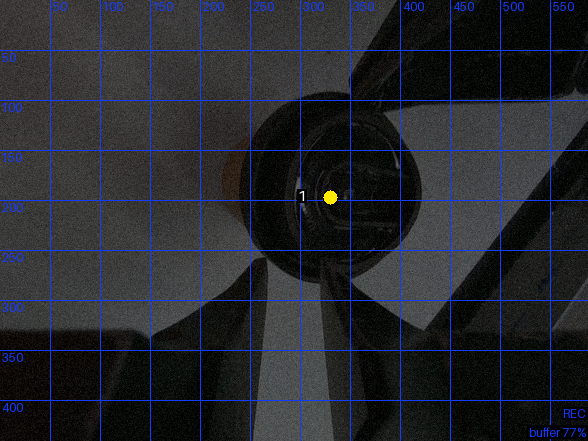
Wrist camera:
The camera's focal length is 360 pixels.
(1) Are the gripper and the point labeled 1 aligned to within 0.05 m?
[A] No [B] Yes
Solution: [B] Yes
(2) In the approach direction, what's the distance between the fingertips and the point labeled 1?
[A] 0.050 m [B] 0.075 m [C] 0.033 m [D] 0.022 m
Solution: [D] 0.022 m
